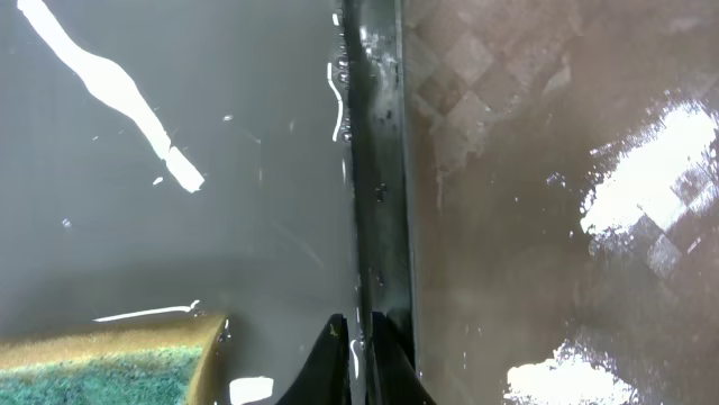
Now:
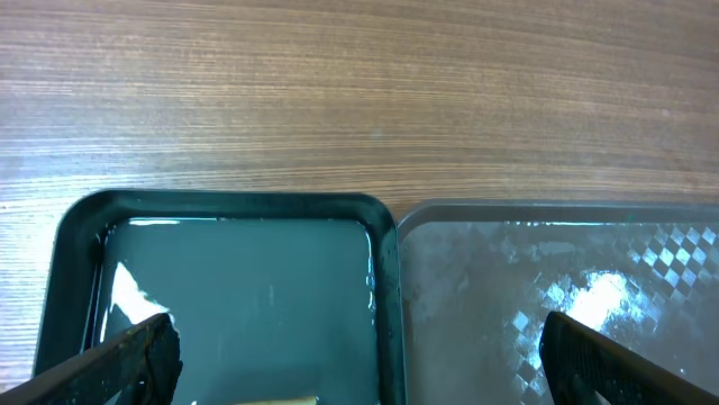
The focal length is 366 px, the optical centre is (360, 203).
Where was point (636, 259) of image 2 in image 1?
out of view
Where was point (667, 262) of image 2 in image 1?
out of view
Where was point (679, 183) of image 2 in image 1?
out of view
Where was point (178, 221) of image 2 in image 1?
out of view
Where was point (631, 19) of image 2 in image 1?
out of view
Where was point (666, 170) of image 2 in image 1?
out of view
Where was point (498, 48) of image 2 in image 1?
out of view
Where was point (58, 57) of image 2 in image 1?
out of view
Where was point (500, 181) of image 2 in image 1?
out of view
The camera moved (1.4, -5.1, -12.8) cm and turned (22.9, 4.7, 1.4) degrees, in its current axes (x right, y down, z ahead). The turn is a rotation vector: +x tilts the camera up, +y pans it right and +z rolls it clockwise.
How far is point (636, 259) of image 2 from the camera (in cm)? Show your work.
In image 1: out of view, so can't triangulate
Depth by eye ≈ 30.1 cm
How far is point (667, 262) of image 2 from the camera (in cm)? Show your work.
In image 1: out of view, so can't triangulate
Depth by eye ≈ 30.6 cm
